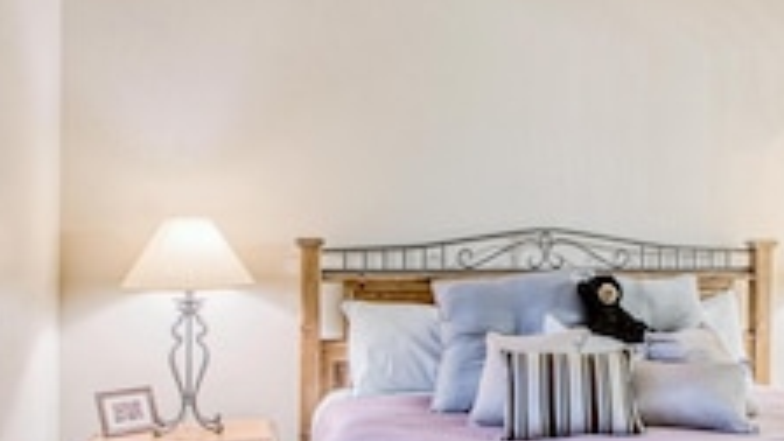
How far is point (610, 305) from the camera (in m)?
3.818
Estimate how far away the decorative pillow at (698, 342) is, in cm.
377.5
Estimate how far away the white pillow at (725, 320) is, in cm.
427.3
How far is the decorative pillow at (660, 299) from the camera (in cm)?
401.2
